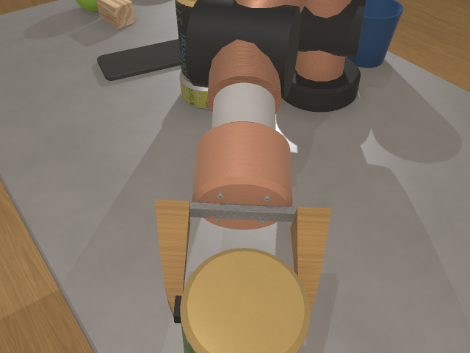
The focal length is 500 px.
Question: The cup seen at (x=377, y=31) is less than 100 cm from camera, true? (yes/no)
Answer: Yes.

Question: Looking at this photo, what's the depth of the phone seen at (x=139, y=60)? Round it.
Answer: Approx. 75 cm.

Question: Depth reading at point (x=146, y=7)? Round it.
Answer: Approx. 91 cm.

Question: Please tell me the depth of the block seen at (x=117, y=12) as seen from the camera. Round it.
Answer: Approx. 82 cm.

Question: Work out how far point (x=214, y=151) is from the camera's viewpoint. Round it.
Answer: Approx. 37 cm.

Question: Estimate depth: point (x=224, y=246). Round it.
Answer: Approx. 49 cm.

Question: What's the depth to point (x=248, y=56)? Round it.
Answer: Approx. 42 cm.

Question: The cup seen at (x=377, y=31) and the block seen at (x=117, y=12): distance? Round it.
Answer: Approx. 42 cm.

